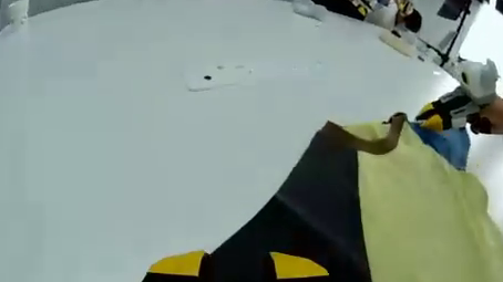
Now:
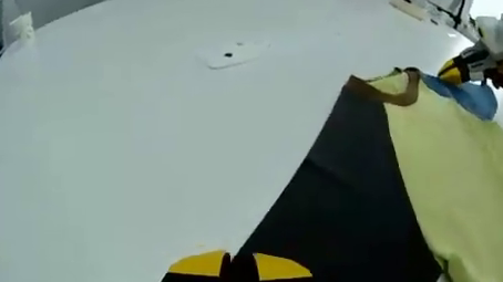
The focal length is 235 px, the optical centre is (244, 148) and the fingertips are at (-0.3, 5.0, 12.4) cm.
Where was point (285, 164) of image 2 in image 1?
[250, 199]
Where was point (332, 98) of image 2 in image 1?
[305, 139]
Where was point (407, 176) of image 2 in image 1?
[369, 228]
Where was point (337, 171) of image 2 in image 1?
[299, 215]
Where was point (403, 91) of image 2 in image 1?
[380, 137]
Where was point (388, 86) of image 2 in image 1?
[364, 131]
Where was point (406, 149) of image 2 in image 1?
[372, 200]
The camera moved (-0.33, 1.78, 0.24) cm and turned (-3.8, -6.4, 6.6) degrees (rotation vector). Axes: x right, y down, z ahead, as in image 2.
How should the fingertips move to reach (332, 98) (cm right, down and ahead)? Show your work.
In image 1: (305, 139)
Lens distortion: too large to triangulate
Depth ≈ 22.9 cm
Right of the camera ≈ 9.3 cm
Down from the camera ≈ -5.2 cm
From the fingertips = (right, down, depth) - fingertips = (9.3, -5.2, 22.9) - (-0.3, 5.0, 12.4) = (9.6, -10.2, 10.5) cm
Would the fingertips close on that exact spot? no
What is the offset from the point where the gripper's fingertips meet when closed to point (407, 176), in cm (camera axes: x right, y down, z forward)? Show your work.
In image 1: (369, 228)
Lens distortion: too large to triangulate
Depth ≈ 16.5 cm
Right of the camera ≈ 13.9 cm
Down from the camera ≈ 2.4 cm
From the fingertips = (right, down, depth) - fingertips = (13.9, 2.4, 16.5) - (-0.3, 5.0, 12.4) = (14.2, -2.6, 4.1) cm
Would the fingertips close on that exact spot? no
